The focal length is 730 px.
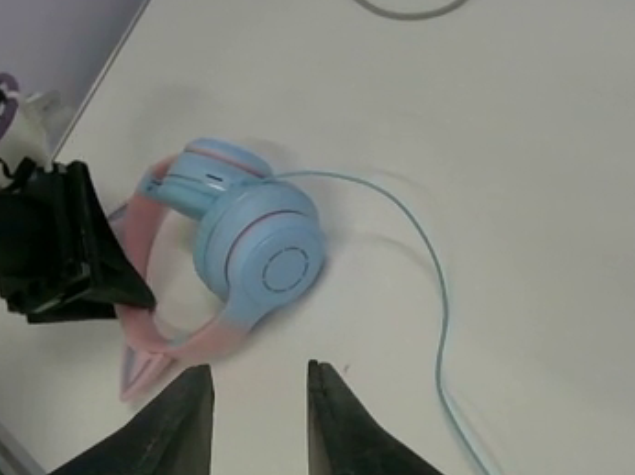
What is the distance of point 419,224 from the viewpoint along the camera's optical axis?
0.47 m

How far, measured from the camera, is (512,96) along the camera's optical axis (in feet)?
1.55

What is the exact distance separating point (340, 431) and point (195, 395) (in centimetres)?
3.1

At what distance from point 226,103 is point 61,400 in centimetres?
28.4

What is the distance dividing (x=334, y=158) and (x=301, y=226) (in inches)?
3.68

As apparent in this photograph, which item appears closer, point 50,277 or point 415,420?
point 415,420

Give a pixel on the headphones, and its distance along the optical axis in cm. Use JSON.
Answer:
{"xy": [259, 244], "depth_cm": 44.2}

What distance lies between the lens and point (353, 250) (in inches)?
19.17

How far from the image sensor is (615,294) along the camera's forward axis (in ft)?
1.26

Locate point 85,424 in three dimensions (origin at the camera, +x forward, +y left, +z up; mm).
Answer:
(553, 183, -147)

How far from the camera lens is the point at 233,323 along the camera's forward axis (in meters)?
0.47

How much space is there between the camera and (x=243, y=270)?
444 mm

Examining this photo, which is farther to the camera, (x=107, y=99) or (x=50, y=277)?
(x=107, y=99)

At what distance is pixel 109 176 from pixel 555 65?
1.317 ft

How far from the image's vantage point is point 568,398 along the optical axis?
375 mm

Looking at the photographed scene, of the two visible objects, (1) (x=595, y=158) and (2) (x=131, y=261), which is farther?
(2) (x=131, y=261)

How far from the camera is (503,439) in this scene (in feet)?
1.25

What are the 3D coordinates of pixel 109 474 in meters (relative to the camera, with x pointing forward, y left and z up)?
(0.086, 0.025, -0.029)
